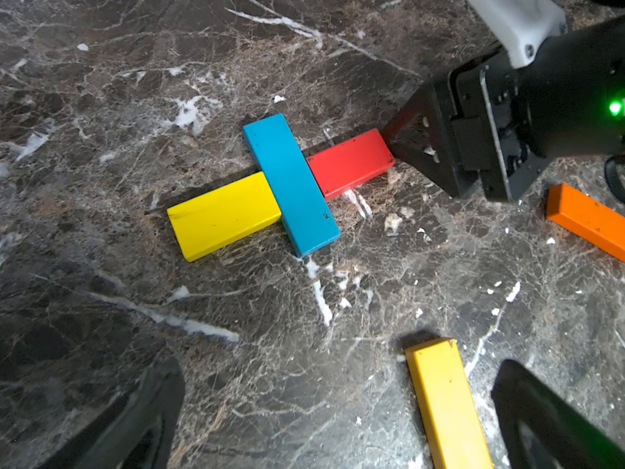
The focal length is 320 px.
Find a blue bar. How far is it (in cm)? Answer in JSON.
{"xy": [309, 223], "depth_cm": 20.1}
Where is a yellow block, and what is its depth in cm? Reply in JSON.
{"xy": [464, 467], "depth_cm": 17.7}
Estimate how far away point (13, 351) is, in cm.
16.0
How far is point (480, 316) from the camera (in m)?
0.22
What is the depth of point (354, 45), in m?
0.28
